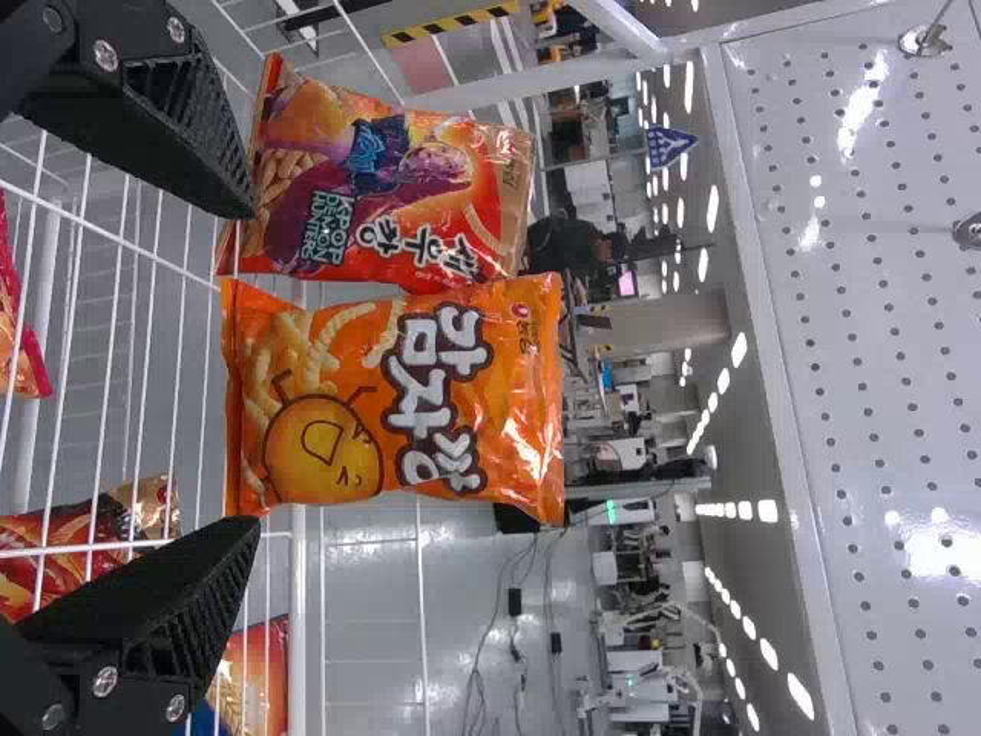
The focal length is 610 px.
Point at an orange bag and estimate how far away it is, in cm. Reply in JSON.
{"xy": [362, 399], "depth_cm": 37.8}
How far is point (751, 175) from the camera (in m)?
0.412
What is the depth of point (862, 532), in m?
0.357
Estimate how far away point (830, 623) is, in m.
0.349
